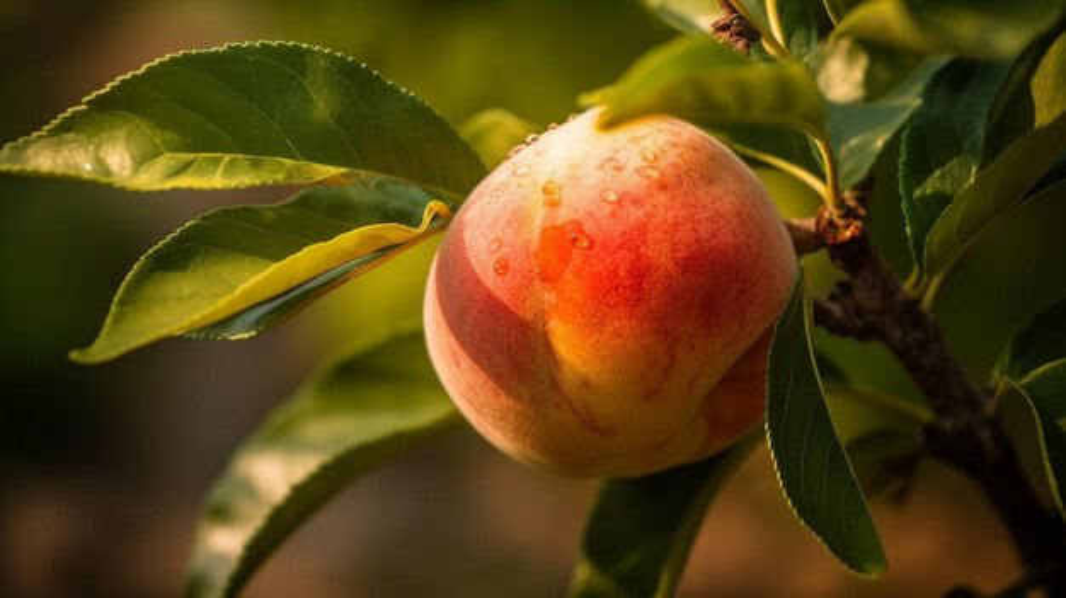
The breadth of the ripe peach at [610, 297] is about 6.8 cm.
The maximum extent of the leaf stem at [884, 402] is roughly 2.5 cm.
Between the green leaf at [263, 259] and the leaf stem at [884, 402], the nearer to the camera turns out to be the green leaf.
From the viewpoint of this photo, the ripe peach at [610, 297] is 35.3 cm away.
